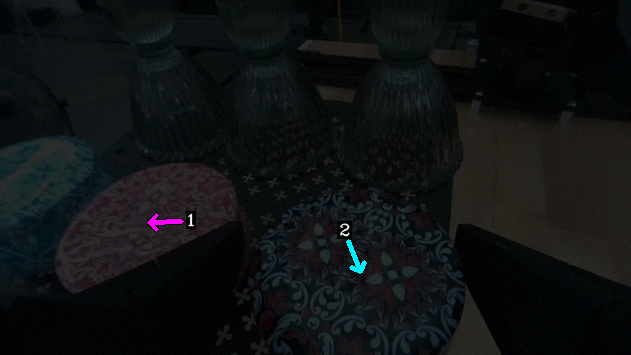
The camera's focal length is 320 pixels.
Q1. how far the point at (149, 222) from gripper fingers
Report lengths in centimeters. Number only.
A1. 7.0

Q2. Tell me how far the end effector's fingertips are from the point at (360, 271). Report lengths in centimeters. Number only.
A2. 1.9

